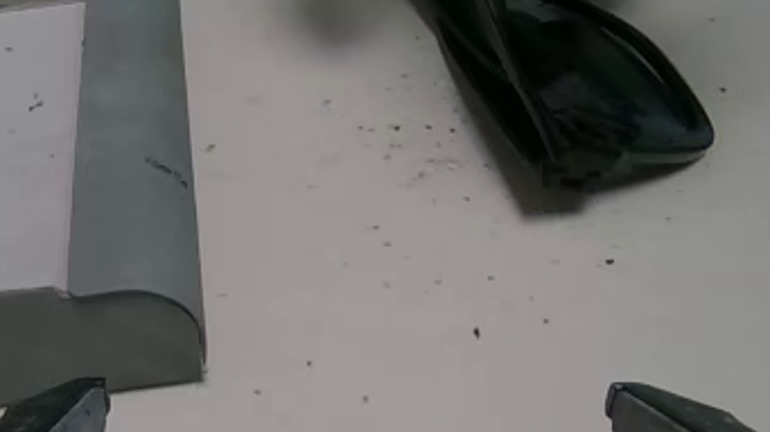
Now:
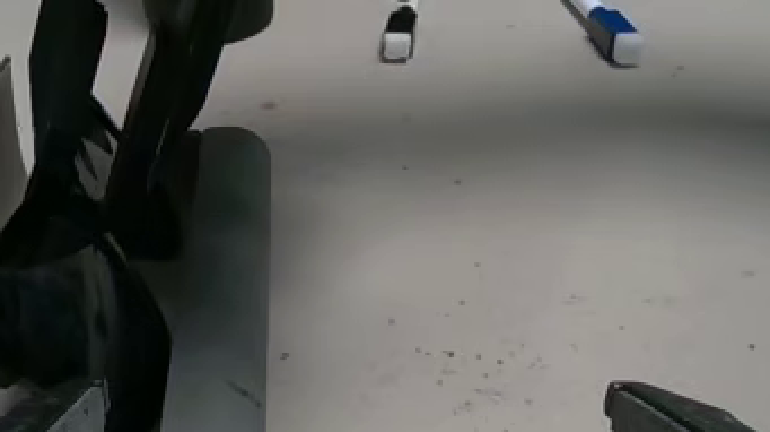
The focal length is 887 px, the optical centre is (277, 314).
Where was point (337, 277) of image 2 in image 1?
[262, 62]
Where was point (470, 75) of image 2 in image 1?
out of view
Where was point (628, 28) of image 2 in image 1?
out of view
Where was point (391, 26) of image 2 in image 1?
out of view
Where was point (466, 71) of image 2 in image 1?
out of view
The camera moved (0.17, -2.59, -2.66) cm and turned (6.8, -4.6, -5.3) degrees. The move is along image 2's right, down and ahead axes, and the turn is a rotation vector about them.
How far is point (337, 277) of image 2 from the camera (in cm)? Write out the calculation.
In image 1: (262, 62)
Lens distortion: small
With the camera's turn undone = (262, 62) rotated by (-6.8, 4.6, 5.3) degrees = (351, 175)
Disparity in y = 175 - 277 = -102 px
Pixels from centre = 175 - 314 = -139 px
Depth = (focal length * move down - pixels from centre * move ahead) / disparity = (887 * (-2.59) - (-139) * (-2.66)) / (-102) = (-2297.33 - 369.74) / (-102) = -2667.07 / (-102) = 26.1 cm
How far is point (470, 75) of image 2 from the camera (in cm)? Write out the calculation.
In image 1: out of view, so can't triangulate
Estimated depth ≈ 35.4 cm
